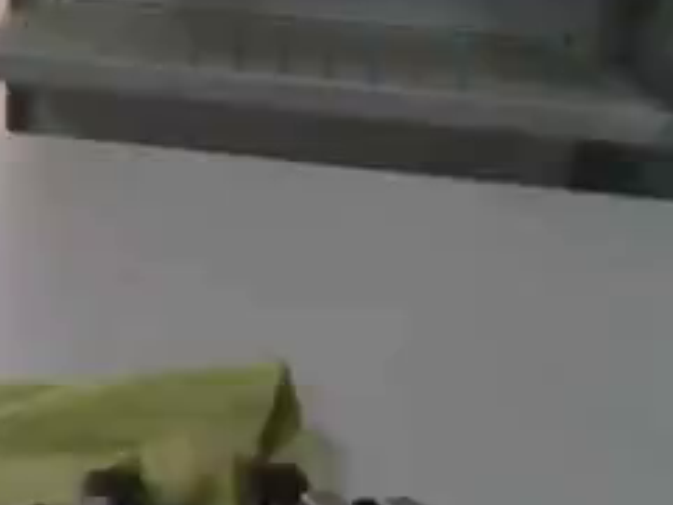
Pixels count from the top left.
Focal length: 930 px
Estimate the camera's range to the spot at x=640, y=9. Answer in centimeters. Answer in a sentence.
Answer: The range from the camera to the spot at x=640, y=9 is 144.5 centimeters.
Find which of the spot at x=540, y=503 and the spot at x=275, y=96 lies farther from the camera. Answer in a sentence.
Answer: Of the spot at x=540, y=503 and the spot at x=275, y=96, the one with the larger depth is the spot at x=275, y=96.
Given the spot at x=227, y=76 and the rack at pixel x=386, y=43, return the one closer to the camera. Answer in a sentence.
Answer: Looking at the spot at x=227, y=76 and the rack at pixel x=386, y=43, what sits nearer the lens is the spot at x=227, y=76.
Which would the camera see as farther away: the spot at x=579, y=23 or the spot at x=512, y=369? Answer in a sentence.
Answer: Comparing the spot at x=512, y=369 and the spot at x=579, y=23, the more distant object is the spot at x=579, y=23.
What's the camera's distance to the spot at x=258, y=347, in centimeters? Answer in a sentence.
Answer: The estimated depth of the spot at x=258, y=347 from the camera is 37.9 centimeters.
